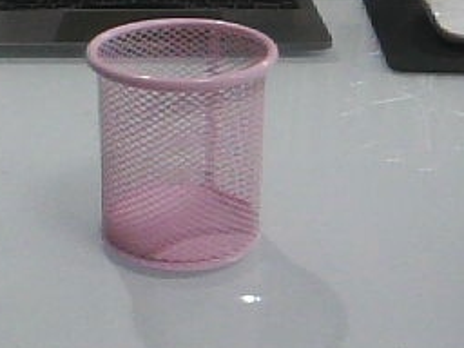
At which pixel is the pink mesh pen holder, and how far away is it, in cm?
(183, 102), 38.5 cm
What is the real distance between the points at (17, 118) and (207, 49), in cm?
19.1
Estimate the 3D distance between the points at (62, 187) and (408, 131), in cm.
22.6
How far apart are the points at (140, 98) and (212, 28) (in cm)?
8.3
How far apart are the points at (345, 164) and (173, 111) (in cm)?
17.8
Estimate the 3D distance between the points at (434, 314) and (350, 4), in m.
0.483
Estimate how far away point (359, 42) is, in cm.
73.9
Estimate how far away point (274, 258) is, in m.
0.439
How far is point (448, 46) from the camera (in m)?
0.694
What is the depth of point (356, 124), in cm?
58.7
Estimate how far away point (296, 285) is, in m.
0.417
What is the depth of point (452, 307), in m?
0.399
